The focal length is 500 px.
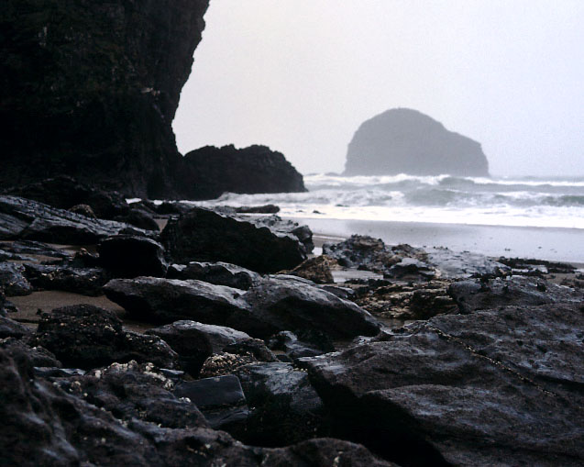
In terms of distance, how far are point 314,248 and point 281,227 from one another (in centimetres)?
100

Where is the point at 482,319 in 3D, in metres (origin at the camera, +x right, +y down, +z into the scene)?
(0.88, 0.40, 2.31)

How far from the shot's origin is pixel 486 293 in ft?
10.1

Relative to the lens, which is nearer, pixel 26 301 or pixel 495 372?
pixel 495 372

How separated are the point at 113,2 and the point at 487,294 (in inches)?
1276

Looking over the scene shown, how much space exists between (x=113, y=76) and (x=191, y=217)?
2687cm

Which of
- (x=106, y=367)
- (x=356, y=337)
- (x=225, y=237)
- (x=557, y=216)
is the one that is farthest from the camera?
(x=557, y=216)

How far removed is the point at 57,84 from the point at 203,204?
33.8ft

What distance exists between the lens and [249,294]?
3.40m

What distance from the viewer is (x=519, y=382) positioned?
72.2 inches

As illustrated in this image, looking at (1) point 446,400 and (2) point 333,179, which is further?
(2) point 333,179

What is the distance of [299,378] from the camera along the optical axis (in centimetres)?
210

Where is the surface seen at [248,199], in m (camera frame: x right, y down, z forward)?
(-2.97, -2.34, 34.66)

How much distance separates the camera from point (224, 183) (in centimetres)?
4566

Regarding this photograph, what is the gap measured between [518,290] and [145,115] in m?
32.6

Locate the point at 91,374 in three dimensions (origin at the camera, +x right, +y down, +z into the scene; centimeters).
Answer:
(-67, 47, 167)

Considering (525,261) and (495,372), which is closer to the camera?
(495,372)

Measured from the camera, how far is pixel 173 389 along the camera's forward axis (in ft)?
5.98

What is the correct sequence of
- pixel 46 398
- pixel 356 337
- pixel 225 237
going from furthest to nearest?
1. pixel 225 237
2. pixel 356 337
3. pixel 46 398

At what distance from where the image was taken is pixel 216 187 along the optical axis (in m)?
44.1

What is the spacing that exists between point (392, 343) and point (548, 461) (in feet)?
2.32

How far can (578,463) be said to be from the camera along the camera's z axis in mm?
1530

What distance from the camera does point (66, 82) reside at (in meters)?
27.6
